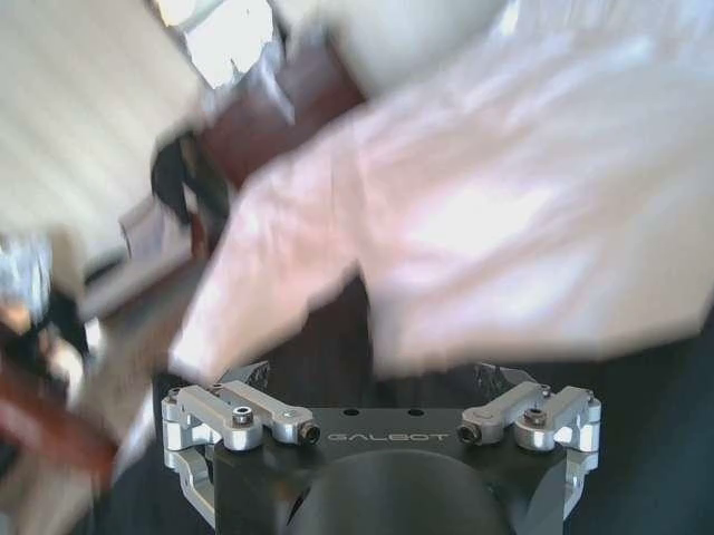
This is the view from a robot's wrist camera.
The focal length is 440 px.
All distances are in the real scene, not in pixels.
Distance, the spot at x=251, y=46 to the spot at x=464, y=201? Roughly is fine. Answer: Roughly 306 centimeters
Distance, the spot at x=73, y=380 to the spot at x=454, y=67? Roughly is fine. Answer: Roughly 365 centimeters
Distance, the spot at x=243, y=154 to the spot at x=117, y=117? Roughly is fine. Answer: Roughly 117 centimeters
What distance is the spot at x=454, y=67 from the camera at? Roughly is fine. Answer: Roughly 140 centimeters
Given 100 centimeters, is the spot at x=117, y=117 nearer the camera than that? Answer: No
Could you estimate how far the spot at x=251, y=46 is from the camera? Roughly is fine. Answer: Roughly 316 centimeters
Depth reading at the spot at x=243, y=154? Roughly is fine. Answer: Roughly 311 centimeters
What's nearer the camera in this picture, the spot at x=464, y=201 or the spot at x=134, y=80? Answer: The spot at x=464, y=201
